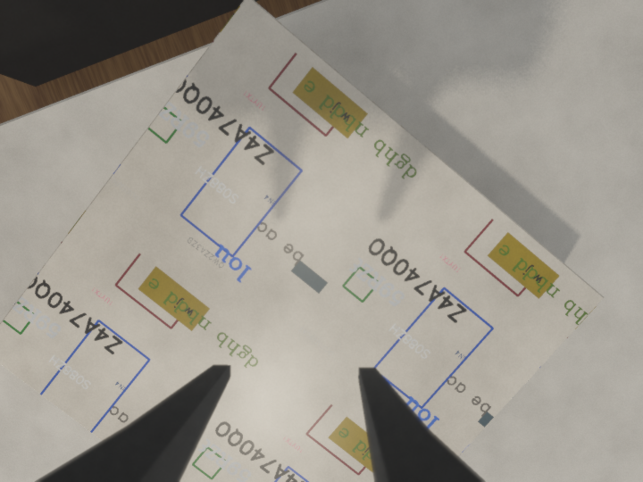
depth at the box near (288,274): 228 millimeters
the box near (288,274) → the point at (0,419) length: 230 millimeters
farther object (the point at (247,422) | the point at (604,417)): the point at (604,417)
